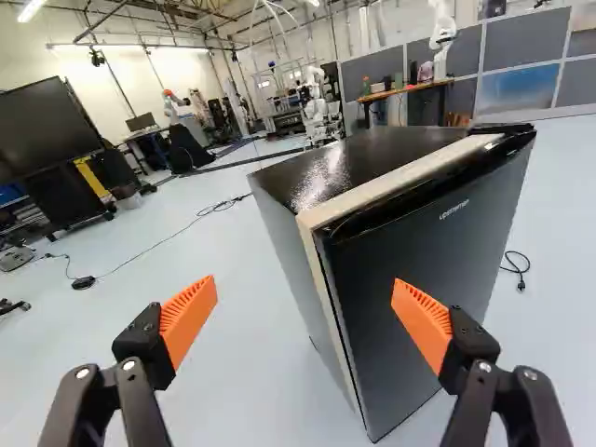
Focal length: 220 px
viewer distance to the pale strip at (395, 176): 0.4 m
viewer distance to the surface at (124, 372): 0.1 m
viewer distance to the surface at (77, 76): 3.9 m
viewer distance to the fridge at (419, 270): 0.4 m
